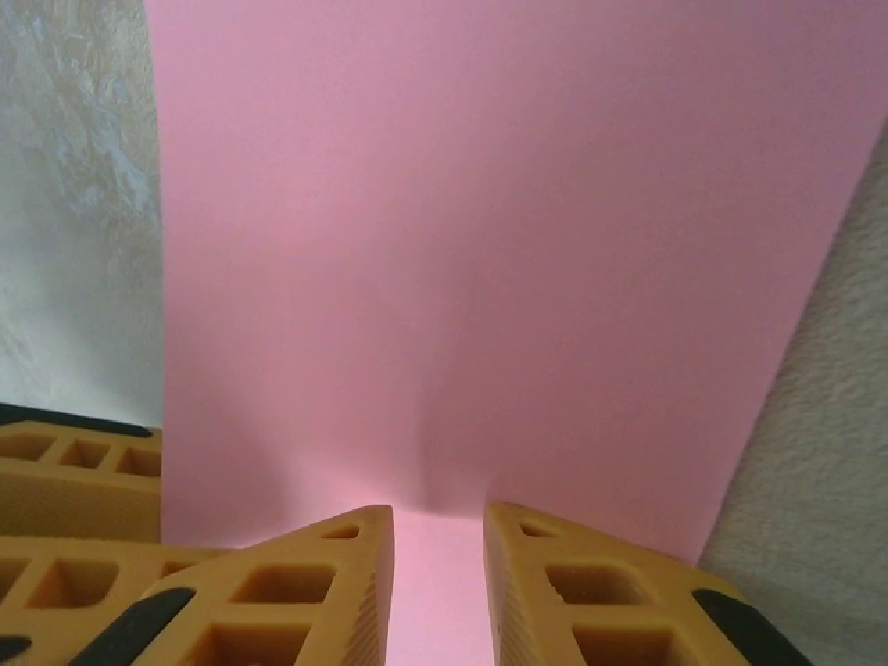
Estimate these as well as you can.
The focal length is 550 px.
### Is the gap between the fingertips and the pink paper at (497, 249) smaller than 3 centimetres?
no

